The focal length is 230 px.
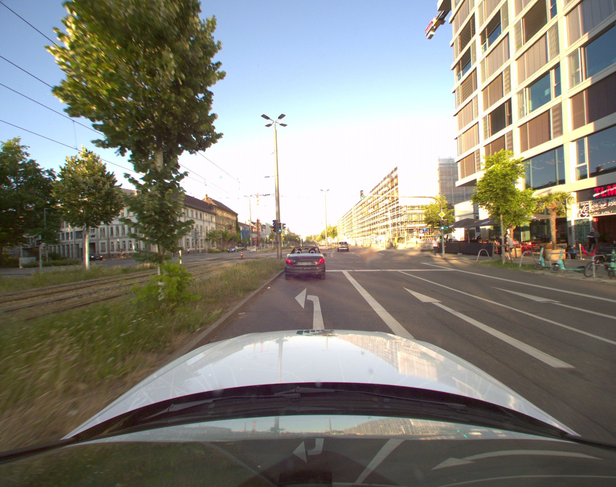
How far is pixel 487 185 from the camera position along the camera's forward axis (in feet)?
43.3

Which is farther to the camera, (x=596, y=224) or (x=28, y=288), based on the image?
(x=596, y=224)

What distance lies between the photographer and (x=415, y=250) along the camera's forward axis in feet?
109

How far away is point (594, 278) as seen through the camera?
8.62m

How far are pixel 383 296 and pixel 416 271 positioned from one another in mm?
6126

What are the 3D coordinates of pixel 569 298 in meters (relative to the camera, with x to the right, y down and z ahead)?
(6.60, 1.43, 5.92)

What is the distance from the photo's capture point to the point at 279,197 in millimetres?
20315

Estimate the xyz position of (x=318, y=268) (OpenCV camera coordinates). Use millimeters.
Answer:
(244, 1020, 9145)

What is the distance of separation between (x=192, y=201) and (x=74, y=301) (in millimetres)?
64933

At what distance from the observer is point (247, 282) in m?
7.73

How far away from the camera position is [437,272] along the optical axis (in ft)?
36.4

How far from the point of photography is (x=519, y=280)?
8.86 meters

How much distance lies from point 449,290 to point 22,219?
199 ft

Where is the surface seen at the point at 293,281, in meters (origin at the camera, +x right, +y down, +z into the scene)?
(-0.74, 1.52, 9.06)

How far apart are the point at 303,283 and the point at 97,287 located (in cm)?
794

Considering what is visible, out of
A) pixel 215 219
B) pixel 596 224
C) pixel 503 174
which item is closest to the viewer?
pixel 503 174

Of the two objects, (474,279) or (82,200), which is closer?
(474,279)

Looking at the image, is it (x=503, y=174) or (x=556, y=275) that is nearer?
(x=556, y=275)

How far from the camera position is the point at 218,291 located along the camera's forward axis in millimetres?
6104

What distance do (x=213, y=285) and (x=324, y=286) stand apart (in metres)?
3.69

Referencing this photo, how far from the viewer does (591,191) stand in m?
16.2

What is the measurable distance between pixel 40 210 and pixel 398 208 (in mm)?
74777

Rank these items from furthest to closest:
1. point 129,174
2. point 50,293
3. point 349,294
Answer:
point 50,293
point 349,294
point 129,174
